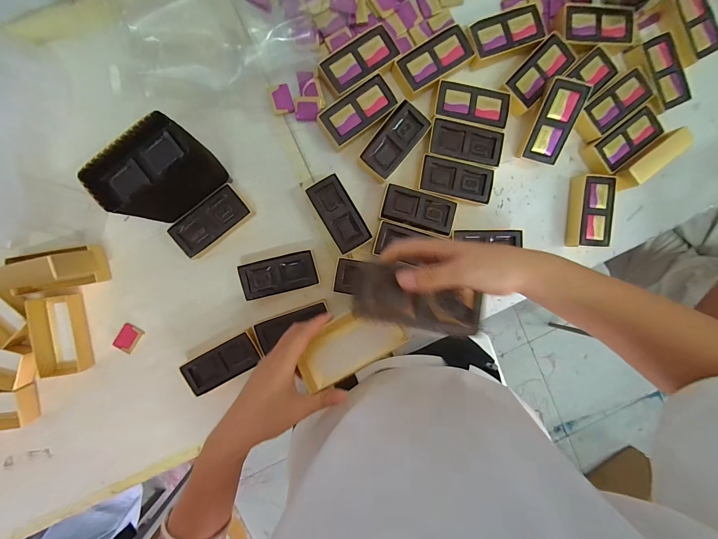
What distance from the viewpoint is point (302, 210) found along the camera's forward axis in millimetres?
496

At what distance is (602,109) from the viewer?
50.5 cm

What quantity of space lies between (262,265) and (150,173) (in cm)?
18.2

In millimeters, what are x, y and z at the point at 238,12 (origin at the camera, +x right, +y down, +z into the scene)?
(-177, -378, 463)

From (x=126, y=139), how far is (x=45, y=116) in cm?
21.9

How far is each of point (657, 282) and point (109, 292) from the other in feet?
3.610

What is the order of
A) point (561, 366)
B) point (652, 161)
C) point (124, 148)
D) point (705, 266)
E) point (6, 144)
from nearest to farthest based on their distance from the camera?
point (124, 148)
point (6, 144)
point (652, 161)
point (705, 266)
point (561, 366)

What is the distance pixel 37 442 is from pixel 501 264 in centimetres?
72.0

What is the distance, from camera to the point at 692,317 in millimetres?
231

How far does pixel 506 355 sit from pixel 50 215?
56.31 inches

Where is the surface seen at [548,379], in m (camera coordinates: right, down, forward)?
(0.790, 0.463, 1.321)

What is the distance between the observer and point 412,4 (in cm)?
48.9

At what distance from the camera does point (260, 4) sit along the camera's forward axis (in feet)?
1.520

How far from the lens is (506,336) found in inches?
51.52

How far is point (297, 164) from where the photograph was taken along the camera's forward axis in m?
0.494

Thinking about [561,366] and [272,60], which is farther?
[561,366]

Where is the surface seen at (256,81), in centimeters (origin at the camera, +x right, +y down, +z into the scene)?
(-15.5, -28.4, 47.6)

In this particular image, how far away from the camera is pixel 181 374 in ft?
1.562

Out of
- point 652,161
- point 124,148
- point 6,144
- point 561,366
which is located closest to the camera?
point 124,148

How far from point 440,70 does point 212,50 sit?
0.339 metres

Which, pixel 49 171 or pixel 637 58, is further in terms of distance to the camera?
pixel 637 58

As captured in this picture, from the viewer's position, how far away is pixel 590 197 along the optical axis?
505 mm

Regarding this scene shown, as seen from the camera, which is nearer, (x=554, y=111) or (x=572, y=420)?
(x=554, y=111)
